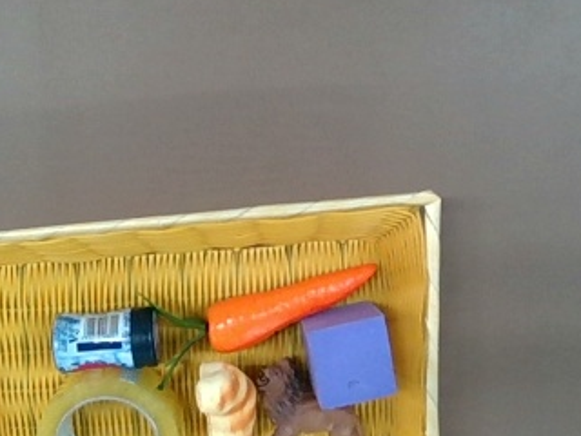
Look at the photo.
What's the depth of the yellow basket @ 177,235 in this frame? Tell me briefly.
Around 52.1 cm.
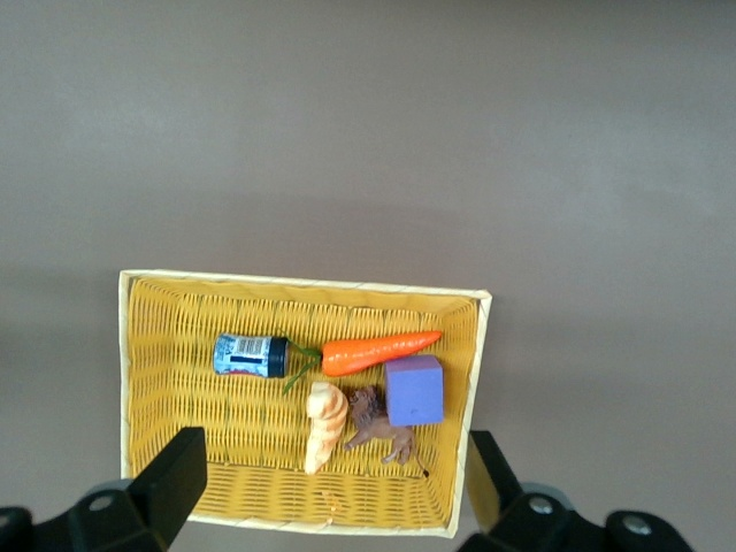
What's the depth of the carrot @ 374,352 in this frame? Tell me briefly.
Around 51.0 cm.
